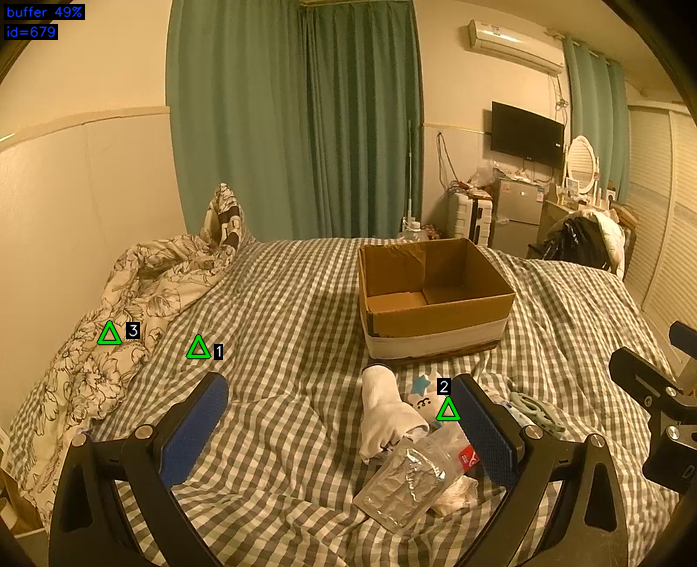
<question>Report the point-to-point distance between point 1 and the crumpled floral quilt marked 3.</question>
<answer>about 217 millimeters</answer>
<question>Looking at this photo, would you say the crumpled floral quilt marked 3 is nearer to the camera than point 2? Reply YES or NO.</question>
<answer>NO</answer>
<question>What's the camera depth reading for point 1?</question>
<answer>about 404 millimeters</answer>
